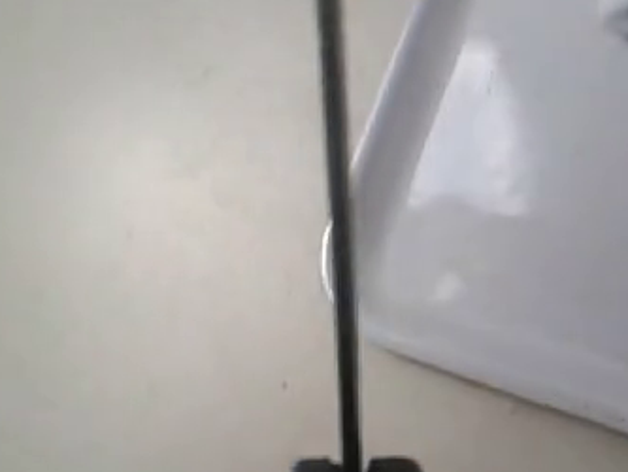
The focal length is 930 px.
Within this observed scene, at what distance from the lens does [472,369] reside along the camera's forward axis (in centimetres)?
26.8

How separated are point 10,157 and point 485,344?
231 millimetres

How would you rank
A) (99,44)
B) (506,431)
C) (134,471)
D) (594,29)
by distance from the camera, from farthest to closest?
1. (99,44)
2. (134,471)
3. (594,29)
4. (506,431)

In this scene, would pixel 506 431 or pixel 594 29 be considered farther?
pixel 594 29

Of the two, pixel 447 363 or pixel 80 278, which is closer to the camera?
pixel 447 363

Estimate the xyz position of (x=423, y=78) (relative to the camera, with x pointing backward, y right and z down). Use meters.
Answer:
(-0.309, 0.036, -0.052)

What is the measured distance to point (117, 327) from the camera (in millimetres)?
347

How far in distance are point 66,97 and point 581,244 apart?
0.23 m

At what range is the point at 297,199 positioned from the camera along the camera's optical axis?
0.32 meters

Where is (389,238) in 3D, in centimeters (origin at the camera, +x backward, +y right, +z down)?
(-30.0, 2.4, 0.1)

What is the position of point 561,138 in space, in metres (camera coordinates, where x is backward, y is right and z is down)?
(-0.280, 0.075, -0.029)

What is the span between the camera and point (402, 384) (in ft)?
0.93

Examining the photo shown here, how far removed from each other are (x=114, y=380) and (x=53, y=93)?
0.435 ft

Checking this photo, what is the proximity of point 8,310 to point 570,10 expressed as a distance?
0.791ft

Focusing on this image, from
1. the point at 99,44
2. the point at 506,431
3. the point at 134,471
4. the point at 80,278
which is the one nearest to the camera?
the point at 506,431

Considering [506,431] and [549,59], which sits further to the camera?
[549,59]

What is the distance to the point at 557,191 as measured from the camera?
0.904ft

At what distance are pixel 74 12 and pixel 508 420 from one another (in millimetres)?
261

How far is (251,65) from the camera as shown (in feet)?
1.15

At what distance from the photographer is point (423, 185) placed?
299 mm

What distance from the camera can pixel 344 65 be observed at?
1.083 ft

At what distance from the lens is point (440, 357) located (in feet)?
0.90

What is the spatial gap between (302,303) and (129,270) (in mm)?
78
